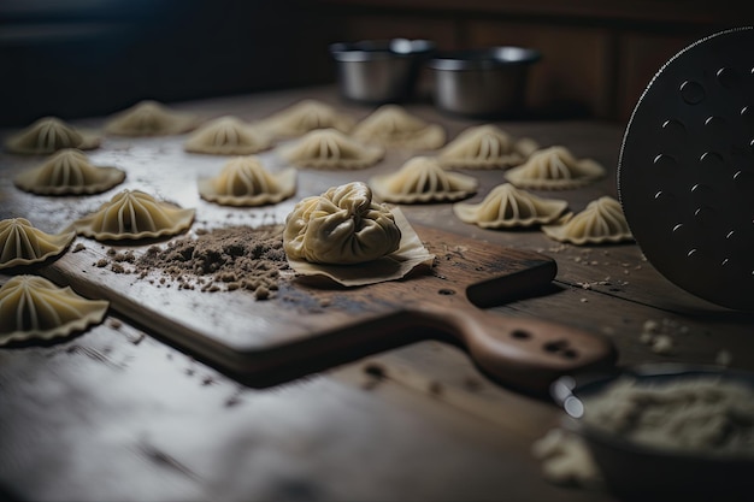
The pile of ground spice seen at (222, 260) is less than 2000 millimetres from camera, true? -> Yes
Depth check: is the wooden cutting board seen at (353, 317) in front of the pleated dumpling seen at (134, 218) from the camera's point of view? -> Yes
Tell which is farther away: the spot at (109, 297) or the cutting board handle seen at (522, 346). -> The spot at (109, 297)
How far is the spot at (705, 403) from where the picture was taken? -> 571 millimetres
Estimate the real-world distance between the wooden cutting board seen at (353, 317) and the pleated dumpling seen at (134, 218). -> 209 millimetres
